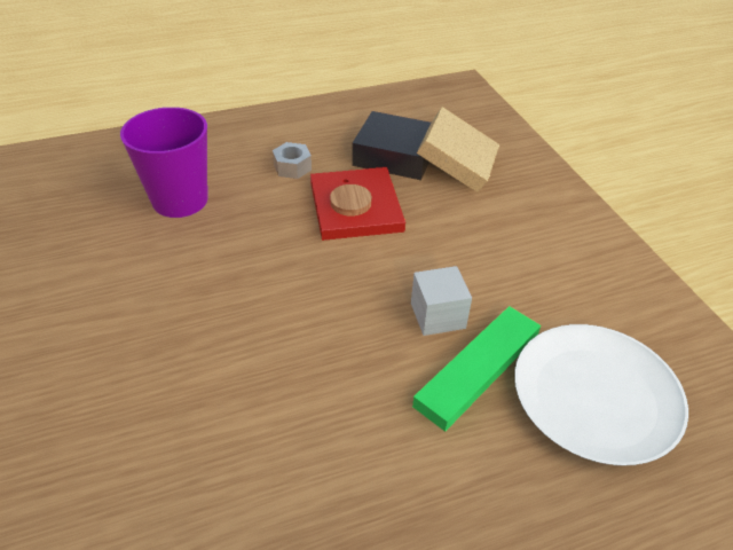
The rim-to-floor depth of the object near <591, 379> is 0.011 m.
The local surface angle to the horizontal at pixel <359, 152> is 90°.
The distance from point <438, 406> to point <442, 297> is 0.095 m.
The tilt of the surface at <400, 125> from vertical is 90°.
